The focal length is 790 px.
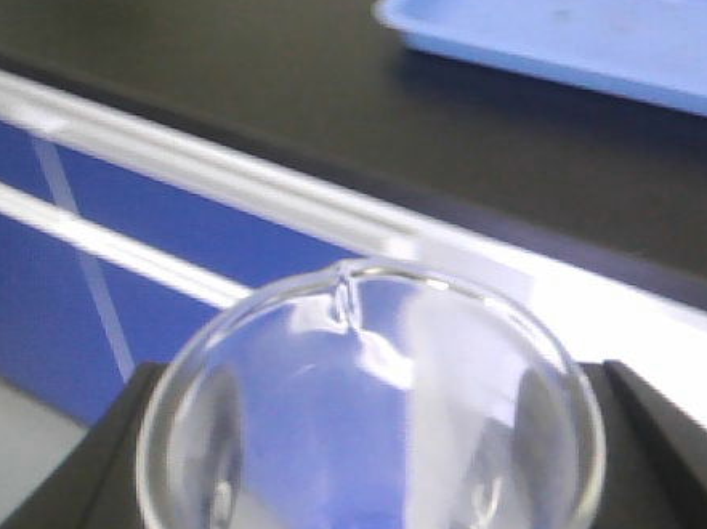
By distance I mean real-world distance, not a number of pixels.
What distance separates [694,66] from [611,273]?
229 millimetres

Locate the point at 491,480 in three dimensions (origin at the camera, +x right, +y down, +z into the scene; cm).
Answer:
(1.9, 3.0, 11.3)

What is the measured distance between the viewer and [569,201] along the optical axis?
0.487m

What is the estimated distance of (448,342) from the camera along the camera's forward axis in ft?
0.391

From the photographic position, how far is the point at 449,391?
4.76 inches

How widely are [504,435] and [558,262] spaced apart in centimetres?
37.6

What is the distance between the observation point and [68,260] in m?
0.878

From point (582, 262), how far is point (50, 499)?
16.37 inches

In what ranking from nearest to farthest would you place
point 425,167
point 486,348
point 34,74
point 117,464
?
point 117,464, point 486,348, point 425,167, point 34,74

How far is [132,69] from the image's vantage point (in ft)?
2.028

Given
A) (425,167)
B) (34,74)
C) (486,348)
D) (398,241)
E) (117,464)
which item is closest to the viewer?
(117,464)

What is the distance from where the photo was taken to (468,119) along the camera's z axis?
1.812 ft

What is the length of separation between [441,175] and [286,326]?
40.2cm

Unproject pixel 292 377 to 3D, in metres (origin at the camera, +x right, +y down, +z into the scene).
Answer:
(-0.009, 0.017, 0.121)

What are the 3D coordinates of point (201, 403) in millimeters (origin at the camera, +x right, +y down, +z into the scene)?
(-20, 18, 109)

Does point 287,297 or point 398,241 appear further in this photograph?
point 398,241

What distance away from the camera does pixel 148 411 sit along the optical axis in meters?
0.106

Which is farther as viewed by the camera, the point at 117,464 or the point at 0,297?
the point at 0,297

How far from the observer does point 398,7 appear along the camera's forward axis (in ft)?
2.012

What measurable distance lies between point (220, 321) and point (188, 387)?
0.012m

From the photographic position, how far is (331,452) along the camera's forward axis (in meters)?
0.126

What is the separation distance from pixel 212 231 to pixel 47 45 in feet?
0.664

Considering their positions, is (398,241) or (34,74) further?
(34,74)
